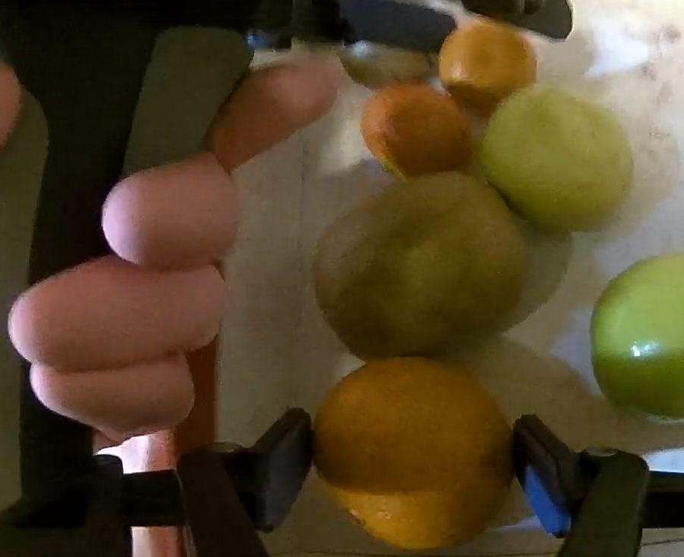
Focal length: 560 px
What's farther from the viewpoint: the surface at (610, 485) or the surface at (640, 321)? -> the surface at (640, 321)
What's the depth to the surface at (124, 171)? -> 0.109m
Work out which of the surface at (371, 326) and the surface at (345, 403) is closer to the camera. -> the surface at (345, 403)
